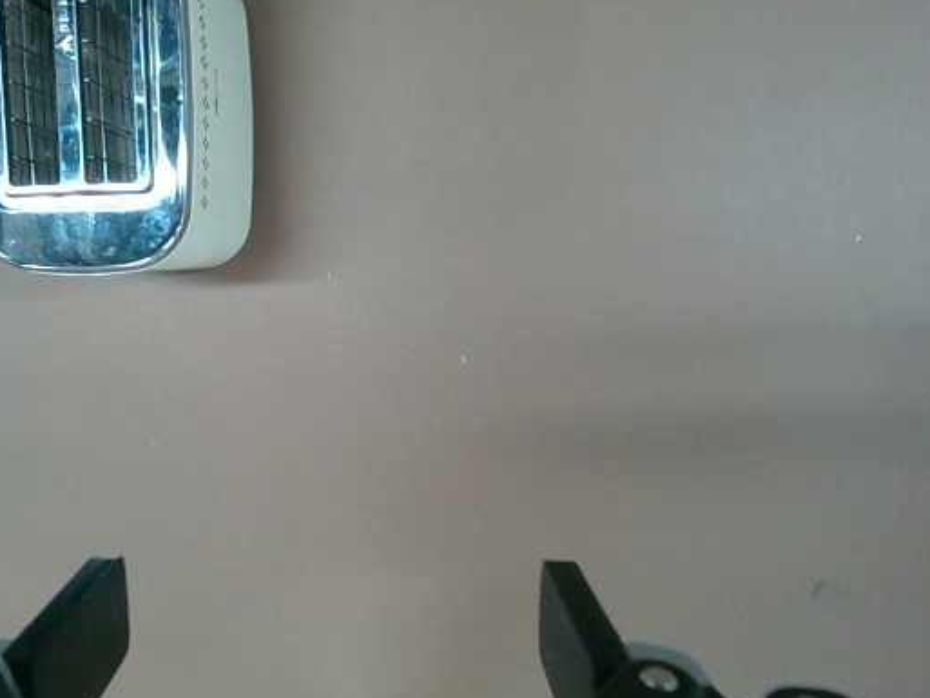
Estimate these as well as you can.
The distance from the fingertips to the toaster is 445 millimetres.
